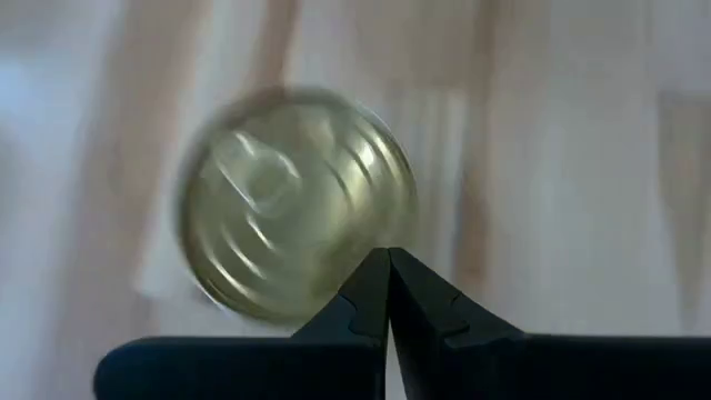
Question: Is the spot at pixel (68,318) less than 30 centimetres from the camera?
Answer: yep

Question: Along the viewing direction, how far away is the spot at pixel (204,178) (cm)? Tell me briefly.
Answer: Maybe 16.1 centimetres.

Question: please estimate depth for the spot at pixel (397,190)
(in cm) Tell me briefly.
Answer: Looks like 16.2 centimetres.

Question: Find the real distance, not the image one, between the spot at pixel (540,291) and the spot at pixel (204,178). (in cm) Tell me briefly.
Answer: It's about 15.7 centimetres.

